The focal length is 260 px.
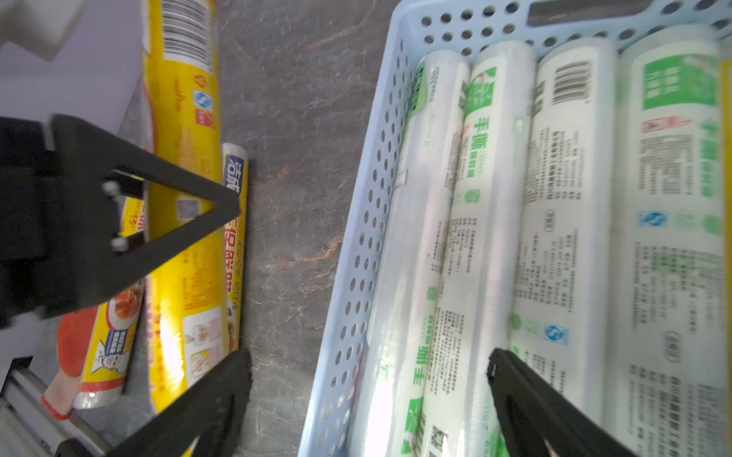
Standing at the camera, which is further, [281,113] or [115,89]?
[115,89]

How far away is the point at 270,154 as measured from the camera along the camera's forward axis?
32.1 centimetres

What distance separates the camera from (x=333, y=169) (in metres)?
0.282

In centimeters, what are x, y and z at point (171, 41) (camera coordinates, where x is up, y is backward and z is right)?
(8.5, -12.9, -9.8)

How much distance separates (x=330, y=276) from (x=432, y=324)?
0.112m

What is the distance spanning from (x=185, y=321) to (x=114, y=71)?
1.911ft

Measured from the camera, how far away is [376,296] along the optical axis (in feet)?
0.632

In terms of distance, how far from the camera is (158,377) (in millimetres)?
128

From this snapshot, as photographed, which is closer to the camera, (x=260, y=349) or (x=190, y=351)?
(x=190, y=351)

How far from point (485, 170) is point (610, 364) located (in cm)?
12.4

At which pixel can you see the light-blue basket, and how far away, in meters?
(356, 237), 0.171 meters

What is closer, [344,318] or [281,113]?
[344,318]

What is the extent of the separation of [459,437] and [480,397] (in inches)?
0.95

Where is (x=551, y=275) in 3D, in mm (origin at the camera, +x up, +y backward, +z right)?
(-28, -151, 109)

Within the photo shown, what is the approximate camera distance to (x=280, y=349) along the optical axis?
255 millimetres

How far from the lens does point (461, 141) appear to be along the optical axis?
201mm

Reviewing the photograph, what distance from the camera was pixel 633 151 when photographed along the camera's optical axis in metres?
0.155

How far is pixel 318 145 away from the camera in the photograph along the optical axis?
29.7cm
